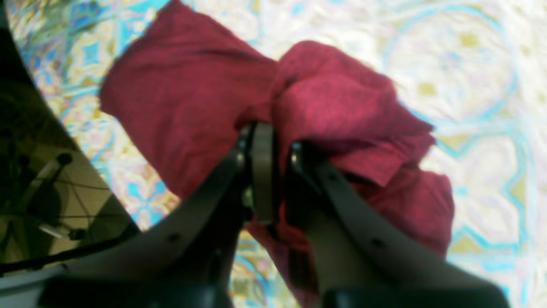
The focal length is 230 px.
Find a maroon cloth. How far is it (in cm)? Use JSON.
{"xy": [192, 84], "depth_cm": 21.4}
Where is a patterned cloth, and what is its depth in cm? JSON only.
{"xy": [458, 49], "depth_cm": 17.0}
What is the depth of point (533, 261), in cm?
14.6
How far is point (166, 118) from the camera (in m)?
0.218
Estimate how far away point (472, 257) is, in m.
0.156
